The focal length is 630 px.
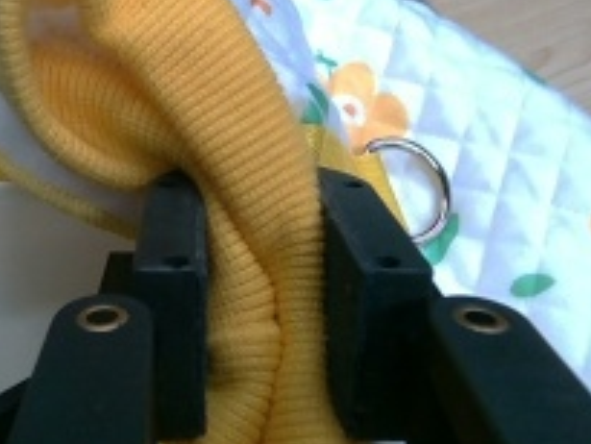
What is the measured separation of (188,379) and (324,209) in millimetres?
32

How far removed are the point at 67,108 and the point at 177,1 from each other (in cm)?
2.5

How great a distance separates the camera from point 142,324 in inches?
2.70

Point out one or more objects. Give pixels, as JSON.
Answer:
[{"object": "small metal ring", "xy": [419, 185]}]

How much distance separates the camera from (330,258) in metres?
0.091

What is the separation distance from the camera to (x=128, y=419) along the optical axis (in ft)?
0.183

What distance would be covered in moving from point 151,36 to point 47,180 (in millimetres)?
40

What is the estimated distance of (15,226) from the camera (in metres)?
0.214

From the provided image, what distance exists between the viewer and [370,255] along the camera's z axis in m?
0.081

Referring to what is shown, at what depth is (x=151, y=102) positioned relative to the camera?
9.3cm

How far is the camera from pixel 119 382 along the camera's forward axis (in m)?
0.060

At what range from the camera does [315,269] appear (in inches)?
3.74

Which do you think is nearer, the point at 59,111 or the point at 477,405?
the point at 477,405

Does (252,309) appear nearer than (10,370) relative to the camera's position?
Yes

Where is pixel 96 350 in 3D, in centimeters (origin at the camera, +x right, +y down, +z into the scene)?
(-2.1, 1.3, 6.4)

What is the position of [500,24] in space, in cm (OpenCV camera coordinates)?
(9.9, -9.8, 32.3)

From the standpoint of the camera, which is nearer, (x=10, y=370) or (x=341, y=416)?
(x=341, y=416)

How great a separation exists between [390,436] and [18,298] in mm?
161
